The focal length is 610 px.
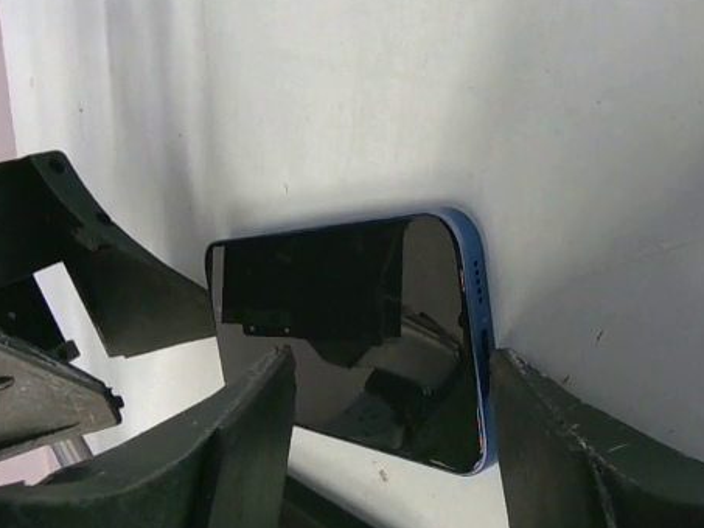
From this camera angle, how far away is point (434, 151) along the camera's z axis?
15.8cm

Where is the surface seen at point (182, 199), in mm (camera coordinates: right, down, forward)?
(-81, -31, 301)

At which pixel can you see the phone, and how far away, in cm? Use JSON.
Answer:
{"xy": [359, 334], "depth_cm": 18.4}

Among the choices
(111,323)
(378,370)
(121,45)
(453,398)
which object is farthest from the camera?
(121,45)

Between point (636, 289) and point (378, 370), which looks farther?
point (378, 370)

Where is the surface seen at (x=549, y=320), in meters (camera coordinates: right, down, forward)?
(0.045, 0.013, 0.135)

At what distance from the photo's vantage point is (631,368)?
0.120m

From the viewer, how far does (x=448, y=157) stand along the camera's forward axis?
0.154 metres

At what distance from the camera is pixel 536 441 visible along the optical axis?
9.4 centimetres

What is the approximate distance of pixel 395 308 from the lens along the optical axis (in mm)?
169

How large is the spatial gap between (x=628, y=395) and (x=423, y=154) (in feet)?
0.259

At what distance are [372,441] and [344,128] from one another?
3.82 inches

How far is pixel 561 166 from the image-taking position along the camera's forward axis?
0.127 m

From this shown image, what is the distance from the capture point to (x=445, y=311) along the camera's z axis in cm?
15.3

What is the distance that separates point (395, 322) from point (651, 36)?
94 millimetres

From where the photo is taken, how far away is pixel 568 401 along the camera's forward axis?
102 mm

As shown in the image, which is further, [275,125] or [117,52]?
[117,52]

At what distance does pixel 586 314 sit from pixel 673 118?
0.043m
